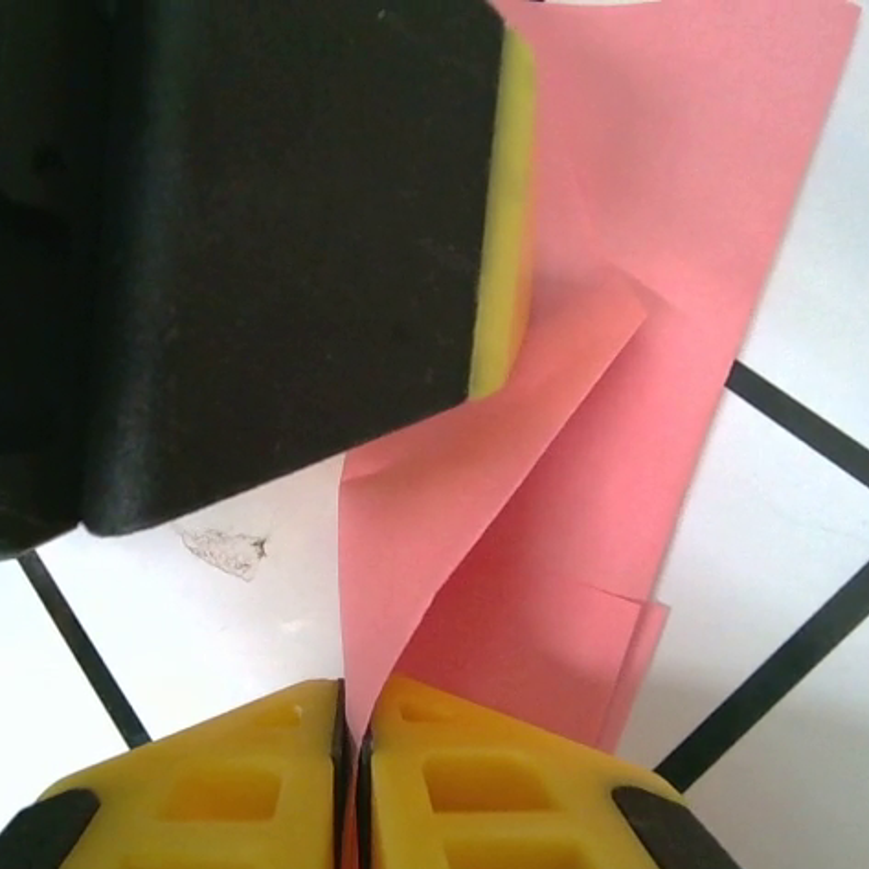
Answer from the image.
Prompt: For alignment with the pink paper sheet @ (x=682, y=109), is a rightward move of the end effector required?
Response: Yes.

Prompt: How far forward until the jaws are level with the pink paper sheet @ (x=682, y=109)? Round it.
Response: Close to 6 cm.

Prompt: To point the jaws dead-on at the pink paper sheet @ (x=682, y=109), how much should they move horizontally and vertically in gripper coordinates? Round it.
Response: It's 5 cm to the right and 7 cm up in the gripper's frame.

